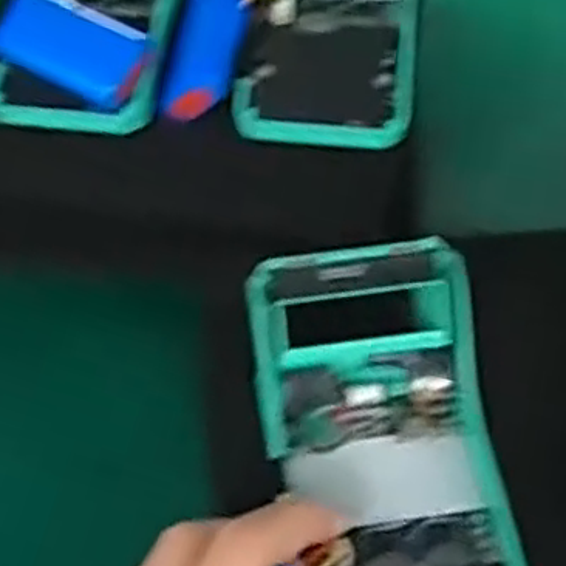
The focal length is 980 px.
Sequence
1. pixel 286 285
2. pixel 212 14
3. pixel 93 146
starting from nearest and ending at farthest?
1. pixel 286 285
2. pixel 212 14
3. pixel 93 146

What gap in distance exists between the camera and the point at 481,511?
36.1 cm

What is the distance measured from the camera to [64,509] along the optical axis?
532 mm

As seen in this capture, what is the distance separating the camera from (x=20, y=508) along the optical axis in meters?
0.516

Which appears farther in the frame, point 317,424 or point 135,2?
point 135,2

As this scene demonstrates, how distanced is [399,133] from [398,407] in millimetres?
119

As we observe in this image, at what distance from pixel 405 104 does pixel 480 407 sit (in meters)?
0.135

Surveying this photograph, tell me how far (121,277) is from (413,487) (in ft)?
0.781

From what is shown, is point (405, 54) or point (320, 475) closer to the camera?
point (320, 475)

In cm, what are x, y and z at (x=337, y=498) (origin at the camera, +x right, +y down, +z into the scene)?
(1.9, 7.5, 35.6)

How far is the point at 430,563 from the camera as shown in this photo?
1.138ft

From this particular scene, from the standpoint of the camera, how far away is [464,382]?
36.7cm

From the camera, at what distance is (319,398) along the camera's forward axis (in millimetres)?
368

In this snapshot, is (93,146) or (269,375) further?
(93,146)

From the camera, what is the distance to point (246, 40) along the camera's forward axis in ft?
1.398

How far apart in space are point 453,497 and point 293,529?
66 millimetres

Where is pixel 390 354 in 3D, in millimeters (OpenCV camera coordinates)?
(39, 26, 364)

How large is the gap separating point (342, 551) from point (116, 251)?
0.837 ft

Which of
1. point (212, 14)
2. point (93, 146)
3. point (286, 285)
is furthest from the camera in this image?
point (93, 146)

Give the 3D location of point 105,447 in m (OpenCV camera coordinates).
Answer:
(-0.097, 0.089, 0.545)

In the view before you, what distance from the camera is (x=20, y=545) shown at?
51.6 centimetres

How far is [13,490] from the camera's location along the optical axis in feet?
1.683

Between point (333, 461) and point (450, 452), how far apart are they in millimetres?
45
